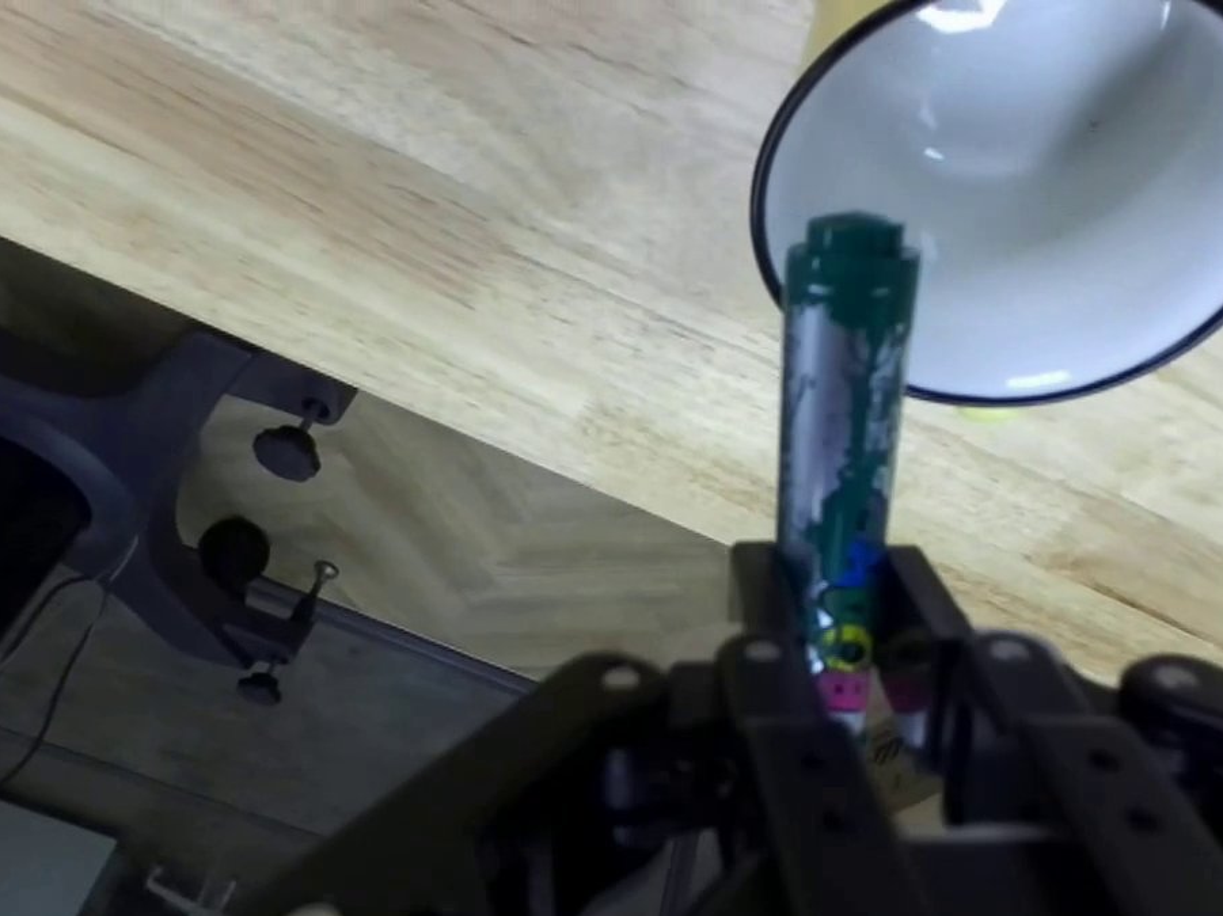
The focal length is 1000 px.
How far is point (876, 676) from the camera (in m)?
0.162
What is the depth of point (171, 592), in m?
1.545
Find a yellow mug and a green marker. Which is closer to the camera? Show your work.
Yellow mug: pixel (1089, 244), depth ≈ 22.8 cm
Green marker: pixel (844, 395), depth ≈ 14.0 cm
Compare the depths: 14.0 < 22.8
Closer to the camera: green marker
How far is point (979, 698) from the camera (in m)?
0.120
